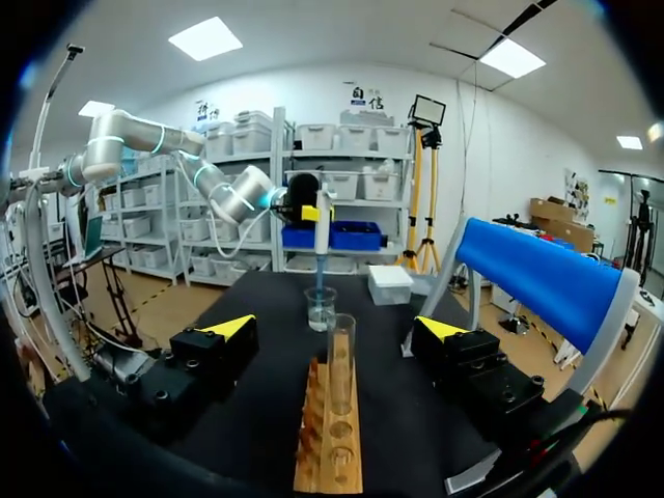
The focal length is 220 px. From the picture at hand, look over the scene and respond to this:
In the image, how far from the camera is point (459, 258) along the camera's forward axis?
301 mm

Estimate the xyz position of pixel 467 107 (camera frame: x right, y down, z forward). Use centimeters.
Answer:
(163.4, -169.0, 198.9)

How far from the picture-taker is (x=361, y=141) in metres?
1.710

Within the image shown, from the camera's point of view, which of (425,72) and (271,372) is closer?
(271,372)

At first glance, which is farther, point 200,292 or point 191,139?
point 200,292

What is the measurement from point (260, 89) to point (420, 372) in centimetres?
289.2

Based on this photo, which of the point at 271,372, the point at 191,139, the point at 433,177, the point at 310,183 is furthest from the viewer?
the point at 433,177

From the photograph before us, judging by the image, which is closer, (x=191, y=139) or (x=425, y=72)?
(x=191, y=139)

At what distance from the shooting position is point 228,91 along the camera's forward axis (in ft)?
6.697

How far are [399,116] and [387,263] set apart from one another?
64.47 inches

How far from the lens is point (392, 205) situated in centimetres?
177.3

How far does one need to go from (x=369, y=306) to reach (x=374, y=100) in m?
2.335

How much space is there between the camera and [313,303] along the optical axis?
0.429 meters

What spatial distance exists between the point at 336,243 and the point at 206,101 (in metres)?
2.546

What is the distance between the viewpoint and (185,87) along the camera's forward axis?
1919 mm

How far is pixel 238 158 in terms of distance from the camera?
68.66 inches

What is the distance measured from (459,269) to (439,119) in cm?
177.9

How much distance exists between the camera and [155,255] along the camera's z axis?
2.120 meters

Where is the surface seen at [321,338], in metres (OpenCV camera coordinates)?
(-0.032, 0.199, 0.422)

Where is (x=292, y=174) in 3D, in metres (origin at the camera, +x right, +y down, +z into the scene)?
(-0.367, -0.557, 1.719)

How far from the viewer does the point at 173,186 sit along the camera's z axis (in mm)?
2106

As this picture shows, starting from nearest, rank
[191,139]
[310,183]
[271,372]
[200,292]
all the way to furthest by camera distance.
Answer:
[271,372]
[310,183]
[191,139]
[200,292]

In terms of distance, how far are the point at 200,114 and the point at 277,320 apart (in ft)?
9.744
